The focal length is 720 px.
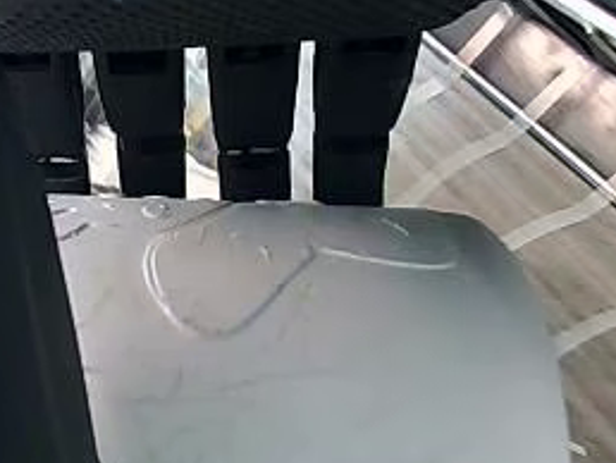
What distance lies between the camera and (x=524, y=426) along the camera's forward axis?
0.089m

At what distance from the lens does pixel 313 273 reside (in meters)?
0.093

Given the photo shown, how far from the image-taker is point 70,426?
60mm

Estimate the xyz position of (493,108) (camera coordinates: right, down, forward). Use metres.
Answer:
(0.070, -0.047, 0.297)

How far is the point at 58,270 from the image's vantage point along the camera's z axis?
0.062 m

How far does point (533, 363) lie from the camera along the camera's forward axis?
0.092m

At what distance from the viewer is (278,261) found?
0.093 m

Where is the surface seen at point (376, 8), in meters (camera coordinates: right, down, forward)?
(0.007, -0.023, 0.076)

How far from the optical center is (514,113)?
0.289 metres

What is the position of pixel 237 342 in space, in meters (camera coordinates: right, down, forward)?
(-0.008, 0.013, 0.085)

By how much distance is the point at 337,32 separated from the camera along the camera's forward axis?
8.1 centimetres

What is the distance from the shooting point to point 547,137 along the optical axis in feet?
0.913
